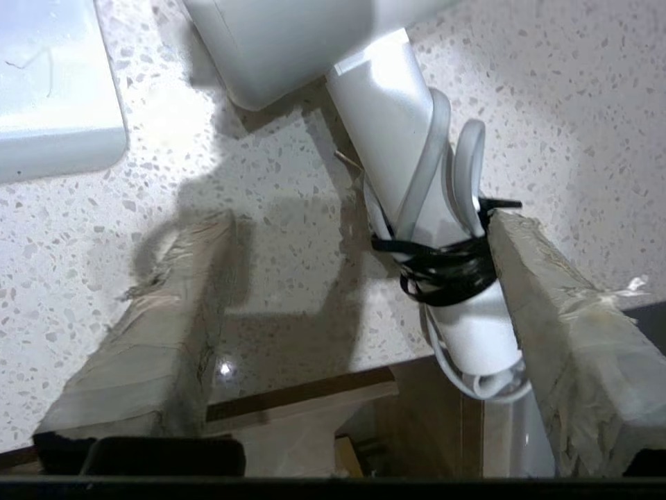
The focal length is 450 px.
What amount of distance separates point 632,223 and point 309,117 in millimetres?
206

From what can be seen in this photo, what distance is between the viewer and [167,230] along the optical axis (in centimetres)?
19.8

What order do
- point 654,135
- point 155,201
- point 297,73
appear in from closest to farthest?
1. point 297,73
2. point 155,201
3. point 654,135

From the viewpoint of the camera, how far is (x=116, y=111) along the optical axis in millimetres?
179

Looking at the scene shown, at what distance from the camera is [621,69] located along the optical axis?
0.236 metres

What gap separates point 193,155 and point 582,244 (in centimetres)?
22.2

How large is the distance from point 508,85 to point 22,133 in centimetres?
22.0

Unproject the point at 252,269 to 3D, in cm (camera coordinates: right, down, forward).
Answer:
(-3.9, 1.0, 21.5)

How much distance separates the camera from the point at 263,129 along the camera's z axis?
0.196m

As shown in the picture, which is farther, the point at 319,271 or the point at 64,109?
the point at 319,271

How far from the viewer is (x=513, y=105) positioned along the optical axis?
0.226 metres

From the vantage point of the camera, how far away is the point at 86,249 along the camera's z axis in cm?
19.2

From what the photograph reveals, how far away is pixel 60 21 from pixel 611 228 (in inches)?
11.63

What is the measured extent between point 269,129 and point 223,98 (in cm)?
2.3

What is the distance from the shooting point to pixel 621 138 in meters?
0.248

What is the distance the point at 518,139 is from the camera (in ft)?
0.762

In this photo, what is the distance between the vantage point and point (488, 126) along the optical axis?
8.88 inches

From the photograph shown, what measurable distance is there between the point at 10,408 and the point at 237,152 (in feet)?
0.525

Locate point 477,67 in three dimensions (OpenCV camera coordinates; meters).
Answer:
(0.070, -0.088, 0.215)

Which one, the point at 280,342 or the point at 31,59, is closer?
the point at 31,59

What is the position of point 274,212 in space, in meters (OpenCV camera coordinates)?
(-0.028, -0.018, 0.208)

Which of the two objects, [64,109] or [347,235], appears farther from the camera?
[347,235]

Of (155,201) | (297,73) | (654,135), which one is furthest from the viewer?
(654,135)
